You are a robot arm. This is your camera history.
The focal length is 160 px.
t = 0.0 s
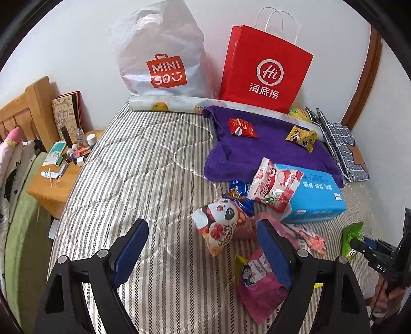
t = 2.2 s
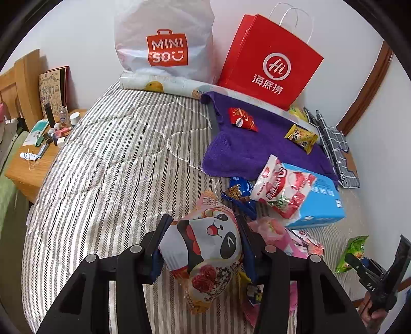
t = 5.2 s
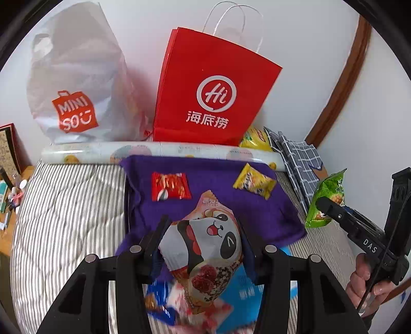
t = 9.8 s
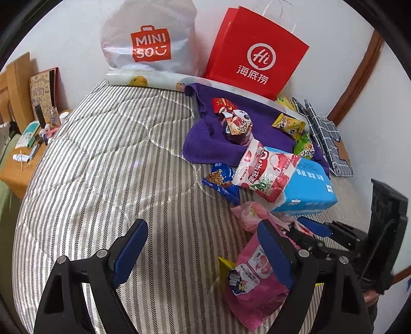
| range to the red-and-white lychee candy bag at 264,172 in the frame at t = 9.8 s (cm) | 17 |
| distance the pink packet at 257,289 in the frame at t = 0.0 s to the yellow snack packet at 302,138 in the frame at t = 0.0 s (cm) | 38 |
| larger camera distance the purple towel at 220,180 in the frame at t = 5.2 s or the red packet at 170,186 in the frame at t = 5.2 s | purple towel |
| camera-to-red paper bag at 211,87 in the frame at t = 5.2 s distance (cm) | 28 |
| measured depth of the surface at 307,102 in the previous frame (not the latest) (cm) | 48 |
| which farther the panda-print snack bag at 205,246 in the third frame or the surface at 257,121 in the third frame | surface at 257,121 in the third frame |
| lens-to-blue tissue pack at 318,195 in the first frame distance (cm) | 20 |
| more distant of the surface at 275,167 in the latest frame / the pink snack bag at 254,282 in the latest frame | surface at 275,167 in the latest frame |
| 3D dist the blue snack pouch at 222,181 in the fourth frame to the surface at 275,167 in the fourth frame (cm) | 7 |
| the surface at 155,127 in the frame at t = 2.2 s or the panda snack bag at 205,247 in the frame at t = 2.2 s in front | panda snack bag at 205,247 in the frame at t = 2.2 s |
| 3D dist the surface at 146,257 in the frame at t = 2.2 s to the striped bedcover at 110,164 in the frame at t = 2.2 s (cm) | 16 |
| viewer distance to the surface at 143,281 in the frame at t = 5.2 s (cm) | 6 |
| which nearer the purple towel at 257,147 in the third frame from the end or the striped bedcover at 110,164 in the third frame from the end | striped bedcover |
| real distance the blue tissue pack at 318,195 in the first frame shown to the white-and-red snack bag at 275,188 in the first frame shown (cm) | 9 |
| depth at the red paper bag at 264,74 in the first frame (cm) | 35 |
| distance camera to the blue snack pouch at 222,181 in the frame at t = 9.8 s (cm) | 20 |
